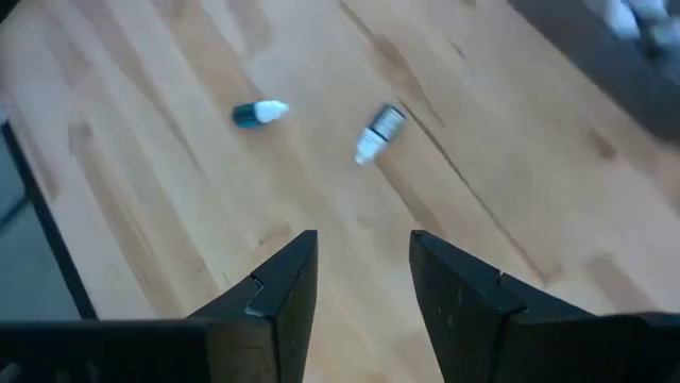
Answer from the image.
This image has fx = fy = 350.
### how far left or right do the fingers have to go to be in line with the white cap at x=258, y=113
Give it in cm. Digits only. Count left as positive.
7.7

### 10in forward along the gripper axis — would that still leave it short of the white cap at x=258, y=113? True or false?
False

